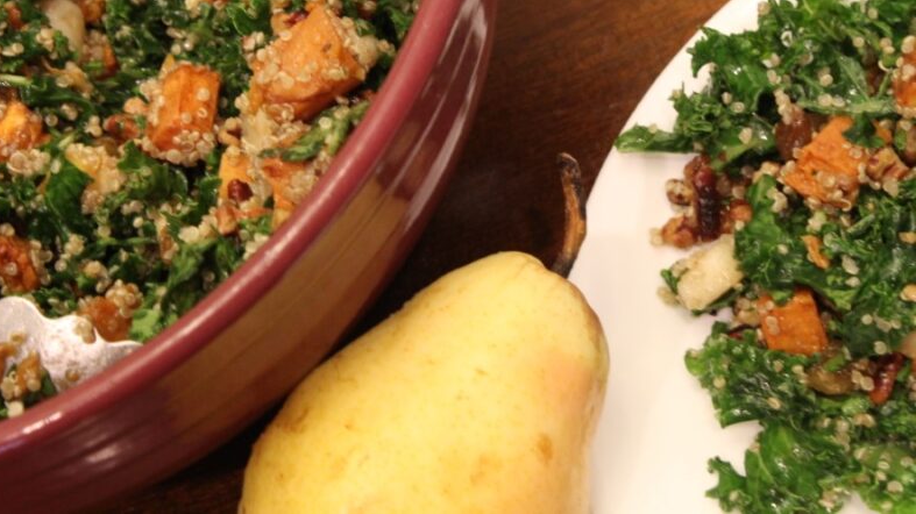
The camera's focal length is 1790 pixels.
From the camera, how far is the roasted sweet potato cube @ (x=307, y=66) in centimeters? Reply in plain English.
Answer:
From where the picture was taken, the roasted sweet potato cube @ (x=307, y=66) is about 32.8 cm away.
How far off is the roasted sweet potato cube @ (x=307, y=66) from the pear stem @ (x=570, y=214) in centimeters? Reply in plain English.
Answer:
Between the pear stem @ (x=570, y=214) and the roasted sweet potato cube @ (x=307, y=66), the distance is 6.1 cm.
What is the true 3D distance from the point at (x=789, y=152) to the point at (x=169, y=299) in centimeters? Reply in plain English.
Answer:
The point at (x=169, y=299) lies at a distance from the point at (x=789, y=152) of about 12.4 cm.
Depth reading at the pear stem in centimeters? Reply in plain English.
Answer:
The depth of the pear stem is 34.8 cm.
